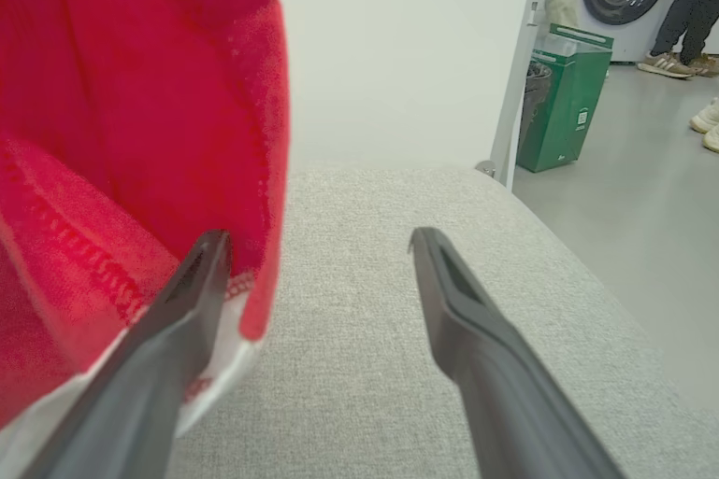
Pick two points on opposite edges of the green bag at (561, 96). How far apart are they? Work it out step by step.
Real span ≈ 41.4 cm
Opposite edges: (543, 170), (578, 30)
Span in the image = √((578 - 543)² + (170 - 30)²) = 144 px
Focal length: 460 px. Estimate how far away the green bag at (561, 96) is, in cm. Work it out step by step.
Distance from the camera = focal length · real span / span in the image = 460 · 41.4 / 144 = 132.2 cm
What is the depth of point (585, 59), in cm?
129.3
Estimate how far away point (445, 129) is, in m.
0.76
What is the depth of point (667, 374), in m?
0.26
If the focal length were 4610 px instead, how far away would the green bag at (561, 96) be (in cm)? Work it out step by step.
Distance from the camera = focal length · real span / span in the image = 4610 · 41.4 / 144 = 1325.4 cm
